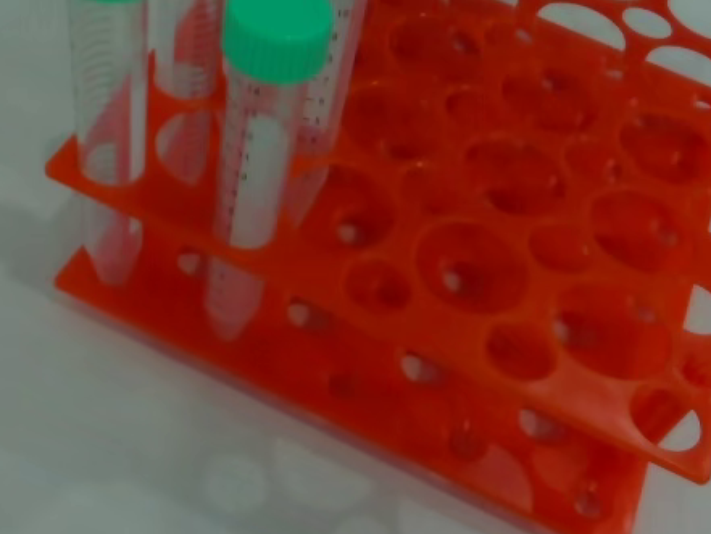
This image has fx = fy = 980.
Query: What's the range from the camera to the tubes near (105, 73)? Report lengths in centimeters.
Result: It's 20.8 cm away.
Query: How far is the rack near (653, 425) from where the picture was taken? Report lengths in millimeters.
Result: It's roughly 230 mm from the lens.
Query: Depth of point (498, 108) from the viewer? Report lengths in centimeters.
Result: Its depth is about 27.8 cm.
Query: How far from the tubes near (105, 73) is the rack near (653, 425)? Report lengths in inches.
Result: Around 5.8 in, point to point.
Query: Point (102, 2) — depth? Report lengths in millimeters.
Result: Approximately 191 mm.
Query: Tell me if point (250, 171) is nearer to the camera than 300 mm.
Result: yes
